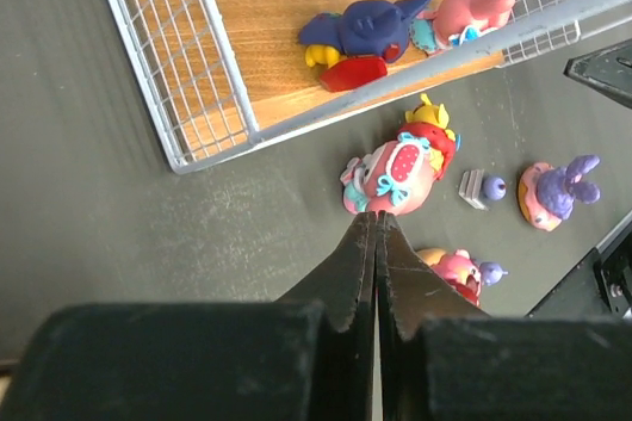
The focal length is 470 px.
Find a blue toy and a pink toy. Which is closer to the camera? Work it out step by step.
Blue toy: at (373, 26), depth ≈ 22.6 cm
Pink toy: at (469, 13), depth ≈ 29.6 cm
Comparison: 22.6 < 29.6
Closer: blue toy
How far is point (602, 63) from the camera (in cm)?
34.5
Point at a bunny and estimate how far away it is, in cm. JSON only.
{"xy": [549, 190], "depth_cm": 38.6}
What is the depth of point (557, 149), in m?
0.48
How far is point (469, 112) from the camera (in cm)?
38.6
